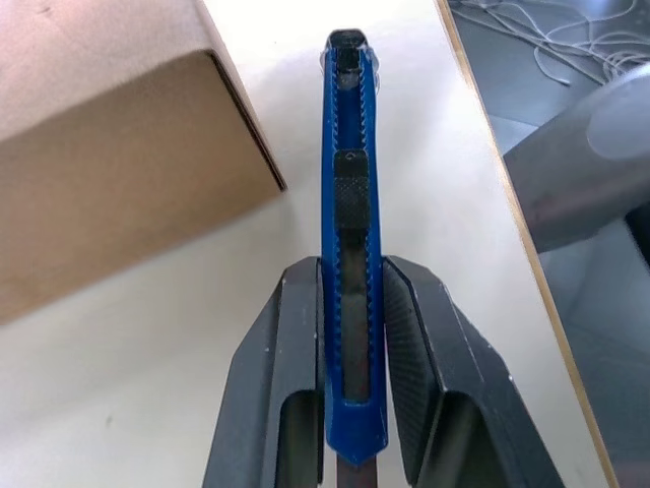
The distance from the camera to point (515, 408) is 6 centimeters.
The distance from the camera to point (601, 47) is 97 centimeters.
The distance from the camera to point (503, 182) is 14 centimeters.
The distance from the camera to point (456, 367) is 6 centimeters.
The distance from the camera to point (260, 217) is 14 centimeters.
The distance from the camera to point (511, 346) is 11 centimeters.
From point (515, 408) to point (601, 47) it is 124 centimeters.
